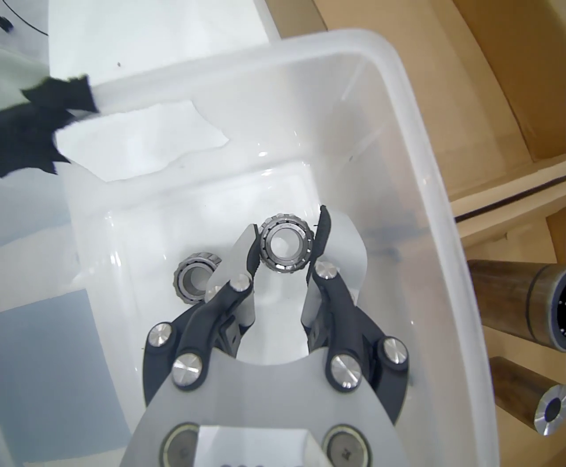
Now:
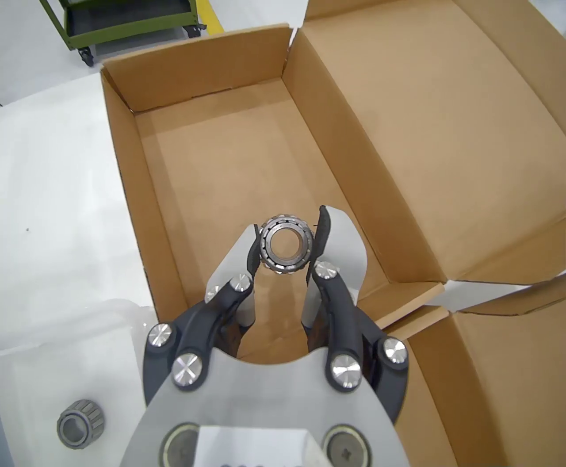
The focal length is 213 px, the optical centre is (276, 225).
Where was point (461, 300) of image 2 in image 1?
out of view
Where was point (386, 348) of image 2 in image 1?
on the gripper
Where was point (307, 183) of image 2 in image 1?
[449, 42]
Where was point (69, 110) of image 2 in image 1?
out of view
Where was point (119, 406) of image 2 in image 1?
hidden
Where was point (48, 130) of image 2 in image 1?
out of view
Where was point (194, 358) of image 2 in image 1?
on the gripper
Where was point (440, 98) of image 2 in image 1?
out of view
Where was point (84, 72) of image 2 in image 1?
out of view
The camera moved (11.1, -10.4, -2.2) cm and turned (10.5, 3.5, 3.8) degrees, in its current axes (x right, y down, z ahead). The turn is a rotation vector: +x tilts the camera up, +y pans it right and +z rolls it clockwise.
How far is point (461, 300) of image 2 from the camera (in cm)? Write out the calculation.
In image 1: out of view, so can't triangulate
Depth ≈ 15.5 cm
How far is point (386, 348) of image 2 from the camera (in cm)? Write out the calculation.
In image 1: it moves with the camera, so can't triangulate
Depth ≈ 6.8 cm
